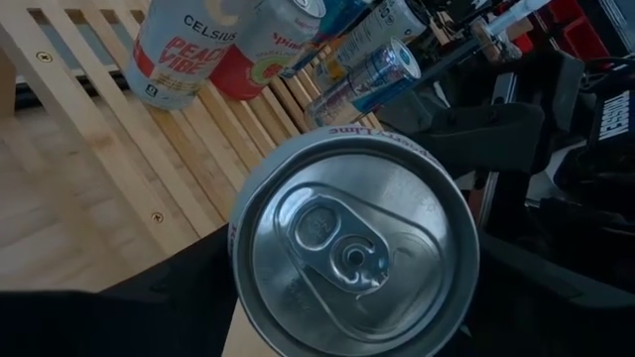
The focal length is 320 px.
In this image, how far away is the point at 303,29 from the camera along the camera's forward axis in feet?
0.890

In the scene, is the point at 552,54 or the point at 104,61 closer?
the point at 552,54

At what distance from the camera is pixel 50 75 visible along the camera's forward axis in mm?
226

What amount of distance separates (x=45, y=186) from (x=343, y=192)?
0.390 m

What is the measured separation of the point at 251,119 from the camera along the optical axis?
33.8 cm

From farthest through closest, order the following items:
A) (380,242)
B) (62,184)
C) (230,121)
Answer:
1. (62,184)
2. (230,121)
3. (380,242)

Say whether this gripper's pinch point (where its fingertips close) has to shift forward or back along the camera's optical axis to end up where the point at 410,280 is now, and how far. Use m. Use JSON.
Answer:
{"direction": "back", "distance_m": 0.033}

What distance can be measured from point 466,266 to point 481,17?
2.574 m

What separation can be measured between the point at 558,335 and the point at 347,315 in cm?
4.2

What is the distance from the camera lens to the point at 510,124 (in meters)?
0.131

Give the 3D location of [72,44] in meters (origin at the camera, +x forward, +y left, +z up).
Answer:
(0.248, 0.193, 0.107)

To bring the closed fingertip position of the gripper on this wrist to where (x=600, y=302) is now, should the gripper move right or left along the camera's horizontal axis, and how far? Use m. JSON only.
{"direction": "right", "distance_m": 0.038}

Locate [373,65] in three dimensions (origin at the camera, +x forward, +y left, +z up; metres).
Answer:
(0.337, -0.057, 0.121)

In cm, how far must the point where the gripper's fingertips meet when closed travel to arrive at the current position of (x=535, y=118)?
9.3

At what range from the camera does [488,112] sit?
0.138 meters

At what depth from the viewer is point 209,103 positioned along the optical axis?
1.020 ft

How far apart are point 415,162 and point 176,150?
0.243 meters

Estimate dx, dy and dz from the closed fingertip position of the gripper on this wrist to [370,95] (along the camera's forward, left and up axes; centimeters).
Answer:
(24.2, -4.6, 11.3)

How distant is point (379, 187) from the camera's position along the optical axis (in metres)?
0.076

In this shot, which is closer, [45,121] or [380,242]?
[380,242]

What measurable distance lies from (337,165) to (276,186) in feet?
0.050

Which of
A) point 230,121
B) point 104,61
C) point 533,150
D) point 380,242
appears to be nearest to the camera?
point 380,242

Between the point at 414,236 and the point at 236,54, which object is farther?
the point at 236,54

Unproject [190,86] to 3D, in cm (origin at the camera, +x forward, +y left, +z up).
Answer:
(25.6, 10.3, 7.6)

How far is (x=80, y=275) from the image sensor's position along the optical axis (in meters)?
0.324

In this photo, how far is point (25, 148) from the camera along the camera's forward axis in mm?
335
